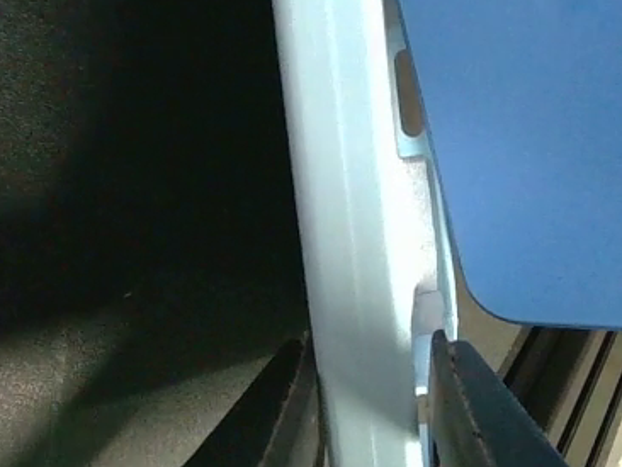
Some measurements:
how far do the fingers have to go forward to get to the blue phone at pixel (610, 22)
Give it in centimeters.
3.7 cm
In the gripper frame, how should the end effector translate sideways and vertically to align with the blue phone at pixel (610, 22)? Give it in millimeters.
38 mm right, 42 mm up
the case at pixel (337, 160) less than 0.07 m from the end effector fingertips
yes
